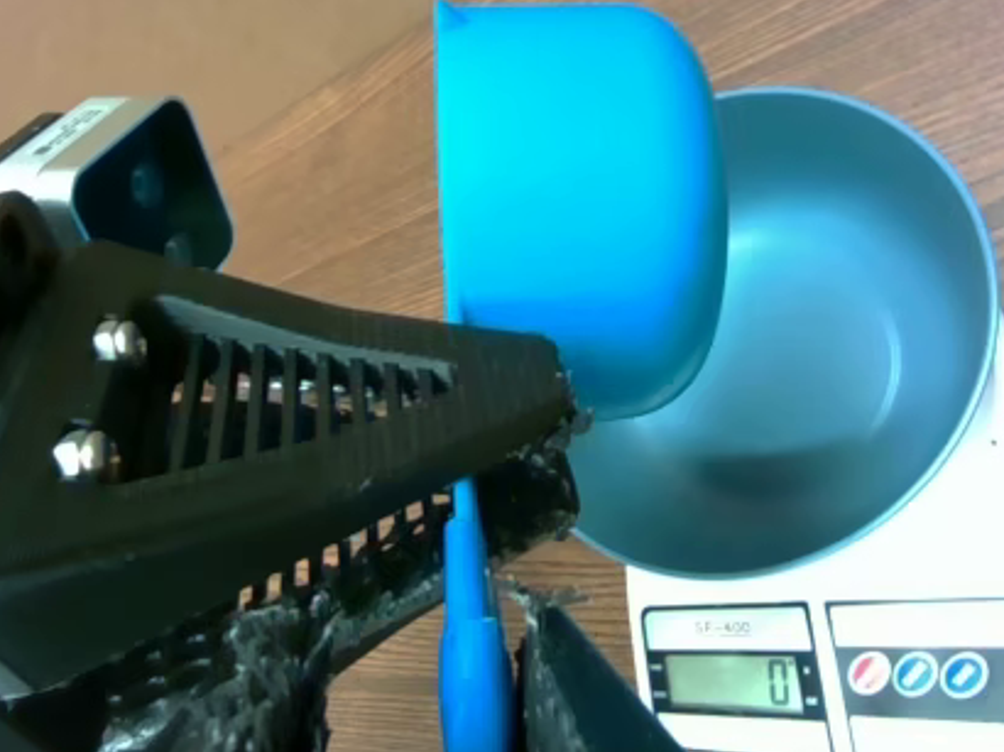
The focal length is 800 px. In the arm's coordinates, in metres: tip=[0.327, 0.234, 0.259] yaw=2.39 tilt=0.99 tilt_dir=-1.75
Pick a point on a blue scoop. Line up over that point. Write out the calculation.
Blue scoop: pixel (581, 192)
Spot straight below the gripper: (890, 645)
Offset right in the image ≈ 0.015 m (as if seen from straight overhead; perspective puts the point's pixel left of the landing spot)
Offset up in the image ≈ 0.065 m
Image right, in the arm's axes = (cos(yaw), sin(yaw)) = (cos(2.39), sin(2.39)) = (-0.731, 0.683)
Image up, in the arm's axes = (-sin(yaw), cos(yaw)) = (-0.683, -0.731)
Move = offset right * image right + offset up * image up = 0.015 * (-0.731, 0.683) + 0.065 * (-0.683, -0.731) = (-0.055, -0.037) m
Target = tip + move = (0.327, 0.234) + (-0.055, -0.037) = (0.272, 0.197) m
Distance to move = sqrt((-0.055)^2 + (-0.037)^2) = 0.066 m
Already lined up (within 0.02 m)? 0.066 >= 0.02, so no
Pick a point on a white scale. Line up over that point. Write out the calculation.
White scale: pixel (887, 672)
Spot straight below the gripper: (890, 645)
Offset right in the image ≈ -0.003 m
Offset up in the image ≈ -0.008 m
Image right, in the arm's axes = (cos(yaw), sin(yaw)) = (cos(2.39), sin(2.39)) = (-0.731, 0.683)
Image up, in the arm's axes = (-sin(yaw), cos(yaw)) = (-0.683, -0.731)
Move = offset right * image right + offset up * image up = -0.003 * (-0.731, 0.683) + (-0.008) * (-0.683, -0.731) = (0.008, 0.004) m
Target = tip + move = (0.327, 0.234) + (0.008, 0.004) = (0.335, 0.238) m
Distance to move = sqrt(0.008^2 + 0.004^2) = 0.009 m
Already lined up (within 0.02 m)? 0.009 < 0.02, so yes
